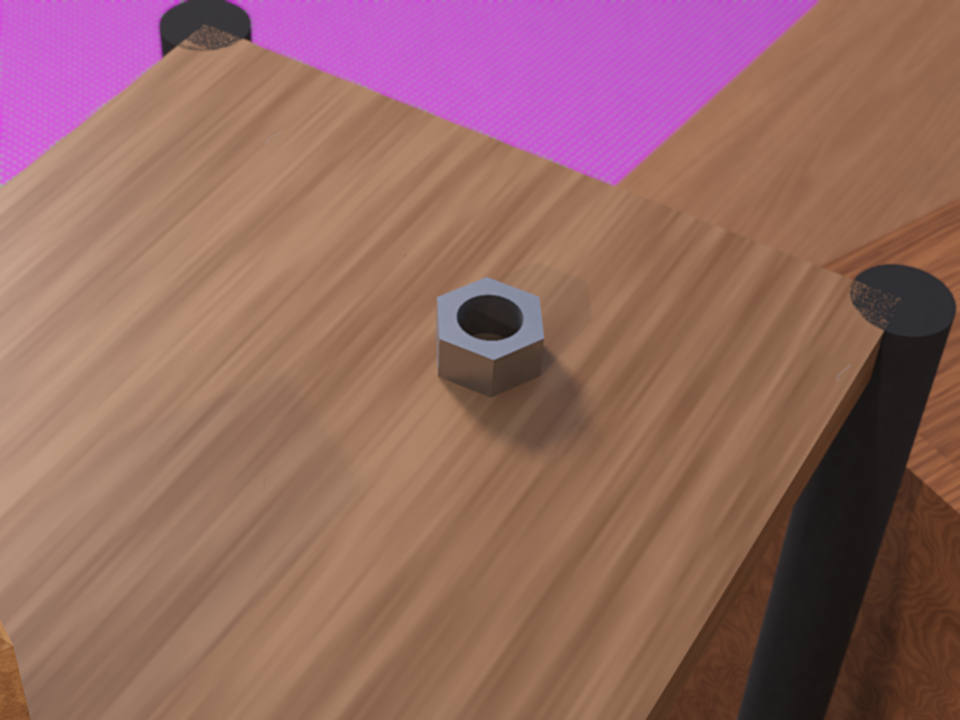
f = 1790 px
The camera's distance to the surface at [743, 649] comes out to 20.1 inches.
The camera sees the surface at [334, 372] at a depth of 13.1 inches.
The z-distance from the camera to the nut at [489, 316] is 13.4 inches.
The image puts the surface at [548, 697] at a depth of 11.2 inches.
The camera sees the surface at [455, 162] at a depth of 14.9 inches.
